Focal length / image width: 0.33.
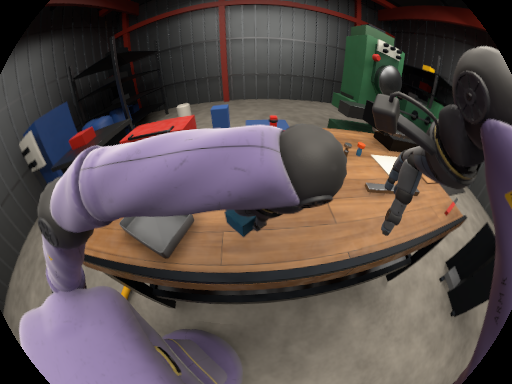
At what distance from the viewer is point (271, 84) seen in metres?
4.905

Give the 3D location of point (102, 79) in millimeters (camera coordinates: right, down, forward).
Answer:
(-4851, -3555, 2898)

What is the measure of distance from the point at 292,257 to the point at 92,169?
1.366 ft

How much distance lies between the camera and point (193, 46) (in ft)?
12.198

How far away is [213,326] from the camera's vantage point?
0.865 m

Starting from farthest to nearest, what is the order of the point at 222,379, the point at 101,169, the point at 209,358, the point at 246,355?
the point at 246,355, the point at 209,358, the point at 222,379, the point at 101,169

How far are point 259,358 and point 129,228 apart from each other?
1062mm

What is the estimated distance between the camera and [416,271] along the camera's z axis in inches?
38.66

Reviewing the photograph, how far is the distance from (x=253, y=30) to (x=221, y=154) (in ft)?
19.893

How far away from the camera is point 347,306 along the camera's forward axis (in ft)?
3.015

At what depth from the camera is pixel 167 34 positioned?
320.4cm

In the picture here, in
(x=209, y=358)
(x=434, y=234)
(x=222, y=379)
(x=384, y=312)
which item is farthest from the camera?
(x=384, y=312)

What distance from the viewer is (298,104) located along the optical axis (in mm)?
4775

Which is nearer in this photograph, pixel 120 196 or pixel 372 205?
pixel 120 196

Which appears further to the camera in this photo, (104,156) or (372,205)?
(372,205)

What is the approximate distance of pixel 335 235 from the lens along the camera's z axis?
1.422ft

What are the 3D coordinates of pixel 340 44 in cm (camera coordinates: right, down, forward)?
(290.6, -507.3, 373.8)

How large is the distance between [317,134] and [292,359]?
1.260 metres

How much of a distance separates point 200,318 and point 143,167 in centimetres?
123.9

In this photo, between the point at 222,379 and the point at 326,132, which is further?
the point at 222,379

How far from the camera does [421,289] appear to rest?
83.7 centimetres

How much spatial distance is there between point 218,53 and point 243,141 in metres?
5.927

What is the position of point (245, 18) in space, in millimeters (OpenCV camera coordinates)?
(-322, -5322, 3242)
